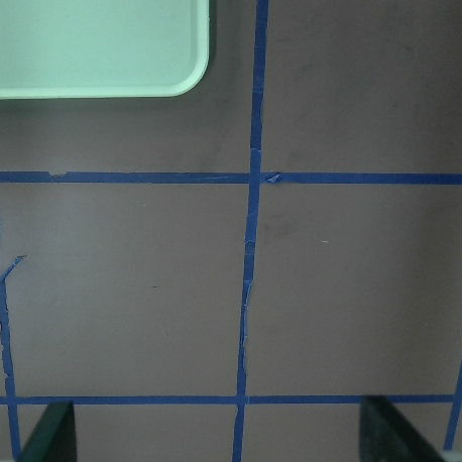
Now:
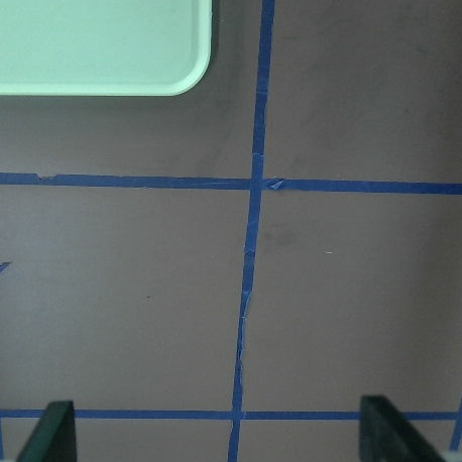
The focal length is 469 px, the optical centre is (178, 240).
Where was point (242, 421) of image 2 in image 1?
[247, 405]
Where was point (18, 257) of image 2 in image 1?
[32, 251]
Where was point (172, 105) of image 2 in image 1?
[174, 105]
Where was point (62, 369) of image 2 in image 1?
[74, 357]
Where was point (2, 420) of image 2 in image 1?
[18, 406]
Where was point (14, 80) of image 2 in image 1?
[26, 84]
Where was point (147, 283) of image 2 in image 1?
[154, 274]
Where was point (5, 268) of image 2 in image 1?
[20, 262]
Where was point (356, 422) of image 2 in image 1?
[356, 405]
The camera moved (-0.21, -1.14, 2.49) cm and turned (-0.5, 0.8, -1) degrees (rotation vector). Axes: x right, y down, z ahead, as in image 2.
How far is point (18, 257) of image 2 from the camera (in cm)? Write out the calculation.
In image 1: (32, 251)
Lens distortion: small
With the camera's turn undone = (32, 251) rotated by (0.5, -0.8, 1) degrees = (25, 244)
Parallax in y = 244 - 257 = -13 px
Pixels from centre = 244 - 240 = 4 px
Depth = (focal length · move down - pixels from centre · move ahead) / parallax = (469 · (-1.14) - 4 · 2.49) / (-13) = (-534.66 - 9.96) / (-13) = -544.62 / (-13) = 41.9 cm
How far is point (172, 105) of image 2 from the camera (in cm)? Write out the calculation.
In image 1: (174, 105)
Lens distortion: small
With the camera's turn undone = (174, 105) rotated by (0.5, -0.8, 1) degrees = (170, 100)
Parallax in y = 100 - 105 = -5 px, too small to triangulate
Estimated depth ≈ 38.7 cm
